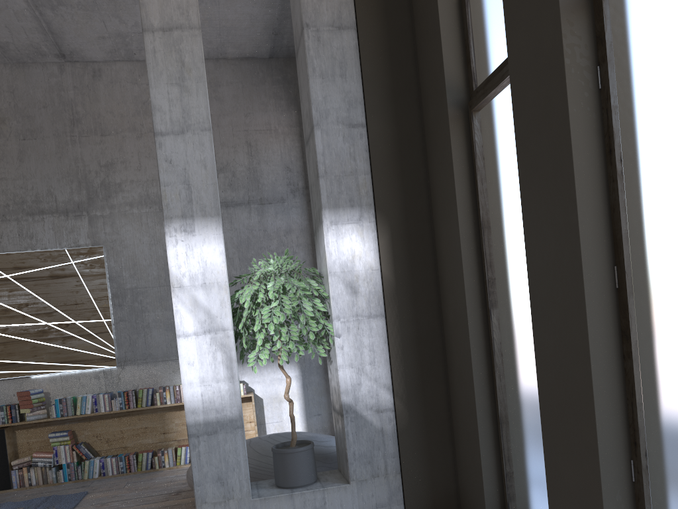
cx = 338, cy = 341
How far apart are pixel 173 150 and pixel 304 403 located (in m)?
4.30

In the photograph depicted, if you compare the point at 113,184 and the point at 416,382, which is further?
the point at 113,184

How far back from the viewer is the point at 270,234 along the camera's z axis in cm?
765

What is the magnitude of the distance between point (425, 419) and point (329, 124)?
7.69ft

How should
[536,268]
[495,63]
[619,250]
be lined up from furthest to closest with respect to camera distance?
[495,63] → [536,268] → [619,250]

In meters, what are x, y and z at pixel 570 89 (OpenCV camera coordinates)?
(1.05, -1.15, 2.64)

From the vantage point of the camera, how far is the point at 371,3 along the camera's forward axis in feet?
14.3

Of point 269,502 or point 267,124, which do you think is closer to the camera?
point 269,502

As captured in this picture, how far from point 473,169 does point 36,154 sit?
5698 mm

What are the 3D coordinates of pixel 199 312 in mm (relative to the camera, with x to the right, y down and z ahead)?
(-1006, -213, 4192)

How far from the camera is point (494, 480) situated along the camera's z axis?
4077 mm

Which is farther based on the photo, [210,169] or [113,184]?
[113,184]

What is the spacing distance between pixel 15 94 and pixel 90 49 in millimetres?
1093

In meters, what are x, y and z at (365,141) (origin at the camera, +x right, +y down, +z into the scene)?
(0.20, -1.51, 4.39)

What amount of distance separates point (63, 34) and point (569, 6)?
6019mm

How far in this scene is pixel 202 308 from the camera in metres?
4.19

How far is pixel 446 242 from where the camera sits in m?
4.25

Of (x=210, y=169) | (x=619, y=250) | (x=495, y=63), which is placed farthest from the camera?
(x=210, y=169)

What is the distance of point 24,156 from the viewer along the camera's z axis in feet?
23.3

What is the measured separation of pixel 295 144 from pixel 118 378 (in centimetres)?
379

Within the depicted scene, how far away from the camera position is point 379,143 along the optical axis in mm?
4404

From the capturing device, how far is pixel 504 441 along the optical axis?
401 cm

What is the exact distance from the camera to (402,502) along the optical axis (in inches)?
177
